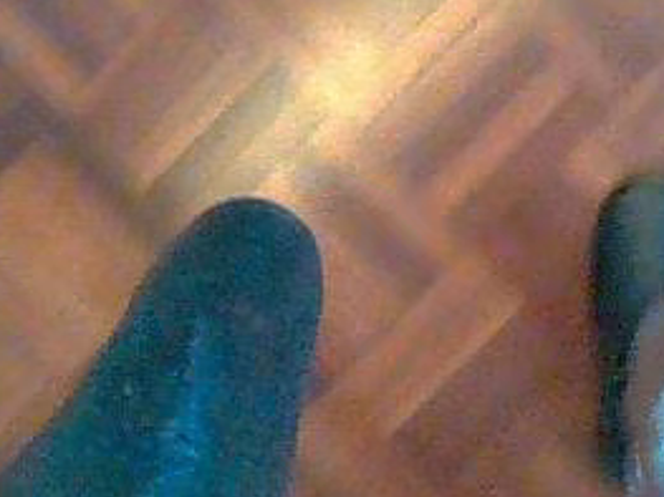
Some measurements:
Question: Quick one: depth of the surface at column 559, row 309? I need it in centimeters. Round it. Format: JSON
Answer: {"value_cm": 64}

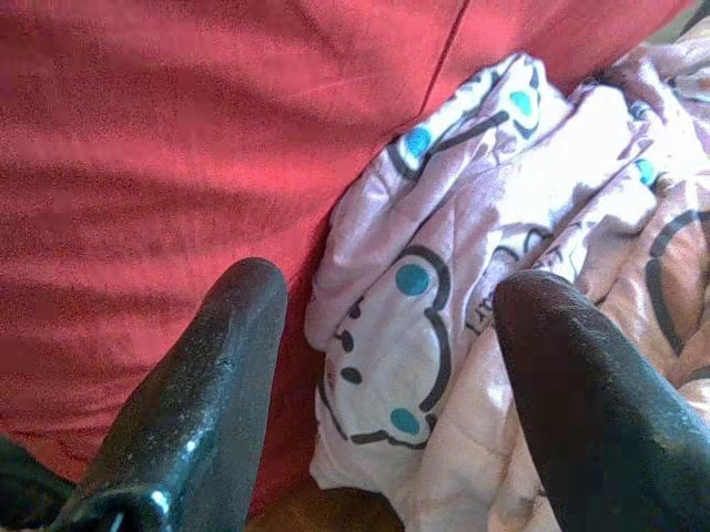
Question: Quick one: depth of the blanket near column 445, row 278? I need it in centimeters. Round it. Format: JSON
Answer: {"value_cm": 36}

